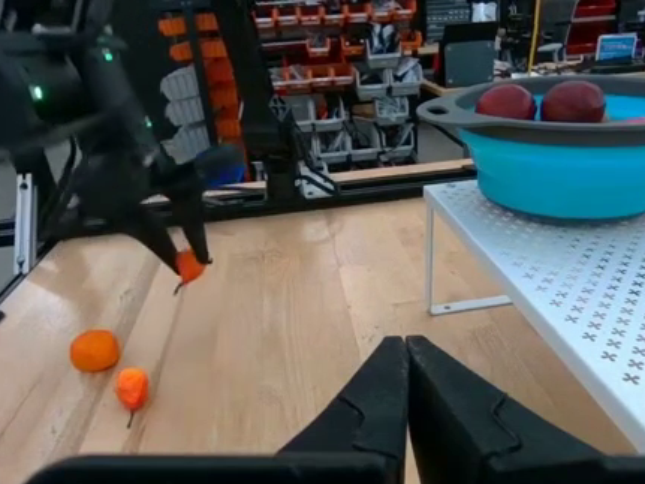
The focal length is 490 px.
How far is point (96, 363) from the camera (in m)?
0.460
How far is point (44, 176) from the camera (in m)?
0.724
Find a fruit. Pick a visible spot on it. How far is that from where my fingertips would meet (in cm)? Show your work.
Where the fingertips would meet: at (401, 356), depth: about 10.9 cm
Fruit: at (572, 102), depth: about 36.7 cm
Forward = object depth - fingertip depth = 36.7 - 10.9 = 25.8 cm
Right of the fingertips: about 15.5 cm
Down from the fingertips: about -14.8 cm
Straight-line distance = sqrt(forward^2 + right^2 + down^2) = sqrt(25.8^2 + 15.5^2 + (-14.8)^2) = 33.5 cm
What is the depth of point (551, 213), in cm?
34.8
